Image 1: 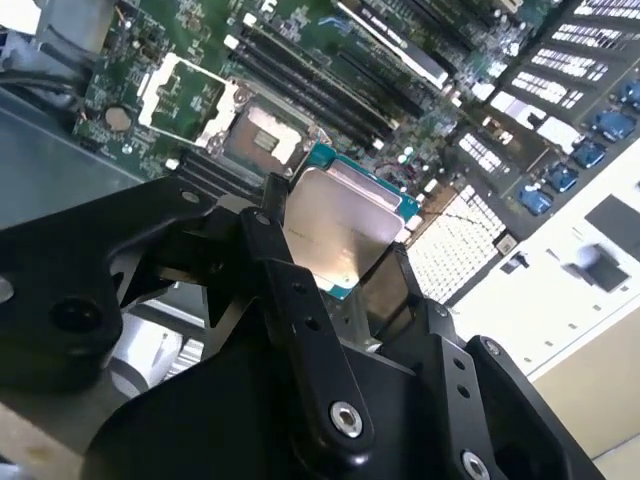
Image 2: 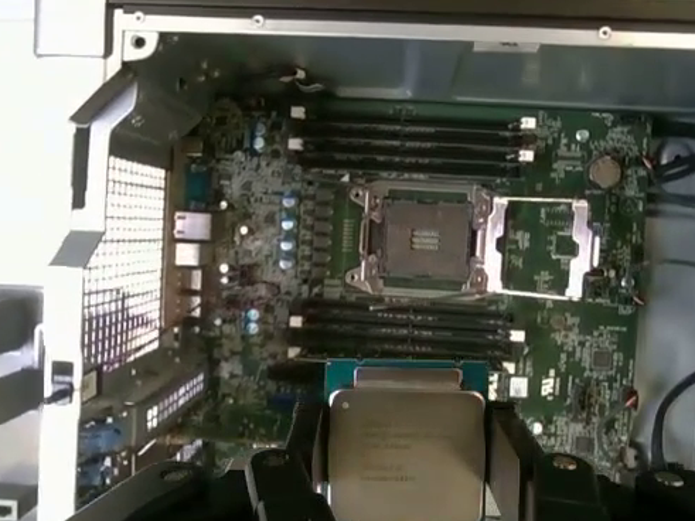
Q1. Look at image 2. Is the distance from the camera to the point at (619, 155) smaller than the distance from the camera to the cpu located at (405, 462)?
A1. nope

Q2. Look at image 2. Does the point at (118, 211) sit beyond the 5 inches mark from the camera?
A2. yep

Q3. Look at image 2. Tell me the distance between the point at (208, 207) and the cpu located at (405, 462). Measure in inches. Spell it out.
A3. ten inches

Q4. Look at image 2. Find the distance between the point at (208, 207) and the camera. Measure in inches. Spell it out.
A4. fifteen inches

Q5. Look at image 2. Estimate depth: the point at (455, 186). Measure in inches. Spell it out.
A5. fifteen inches

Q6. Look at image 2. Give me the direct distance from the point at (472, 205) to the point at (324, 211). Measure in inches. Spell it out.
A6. four inches

